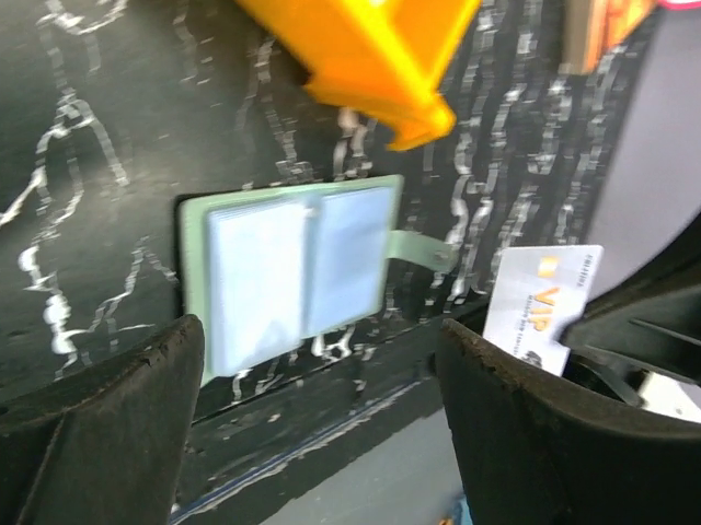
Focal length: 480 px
Straight-line range from the fingertips to the pale credit card: 14.2 cm.
